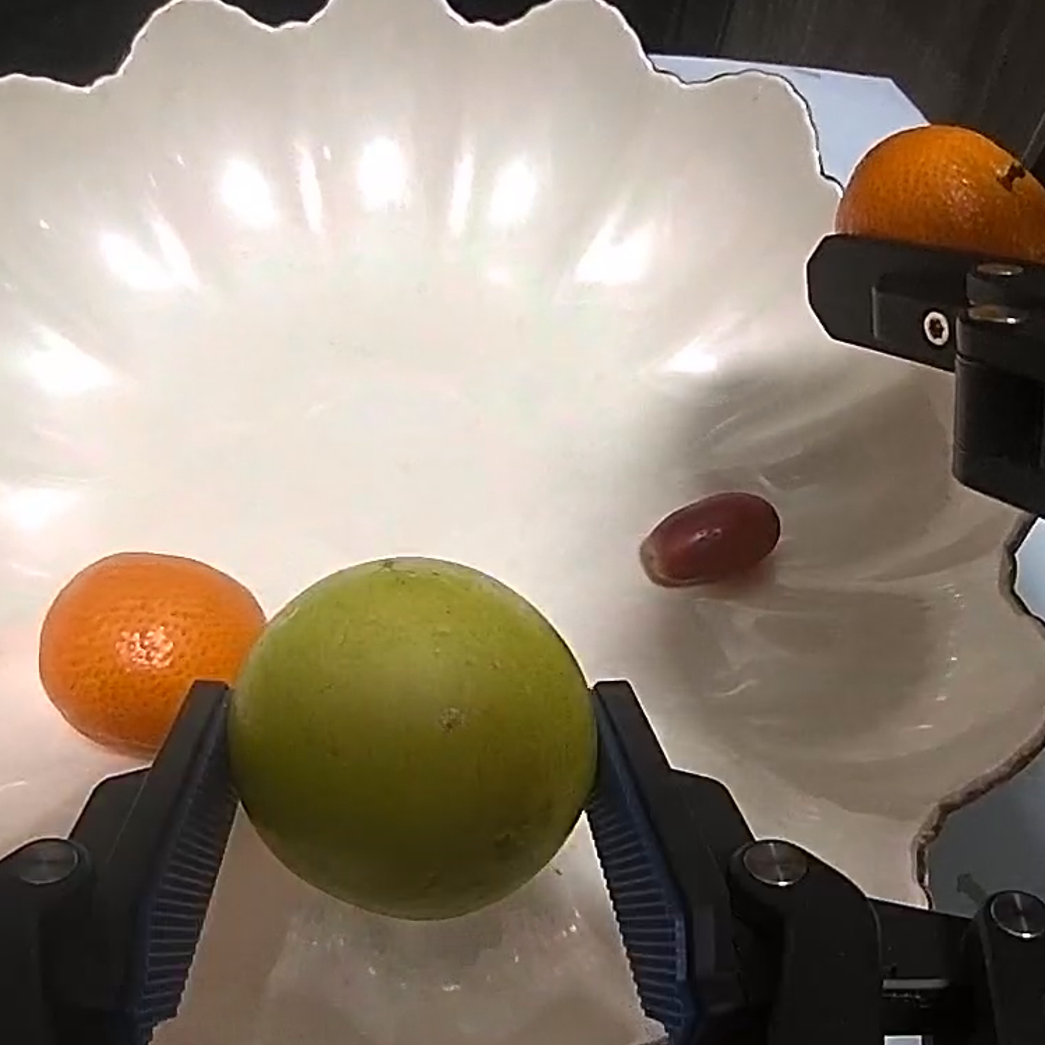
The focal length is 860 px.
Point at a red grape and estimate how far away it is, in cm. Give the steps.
Pixel: (713, 537)
Edges: (706, 497), (714, 585)
Span in the image = √((714 - 706)² + (585 - 497)²) = 88 px
Physical span ≈ 2.0 cm
Distance from the camera = focal length · physical span / span in the image = 860 · 2.0 / 88 = 19.5 cm
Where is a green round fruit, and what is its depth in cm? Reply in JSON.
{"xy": [410, 733], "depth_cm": 9.1}
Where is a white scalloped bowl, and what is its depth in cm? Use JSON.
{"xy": [278, 314], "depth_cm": 23.7}
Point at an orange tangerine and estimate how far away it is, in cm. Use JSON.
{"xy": [138, 642], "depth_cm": 14.3}
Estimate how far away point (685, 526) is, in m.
0.189
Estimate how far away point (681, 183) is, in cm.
23.2
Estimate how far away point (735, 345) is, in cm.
22.4
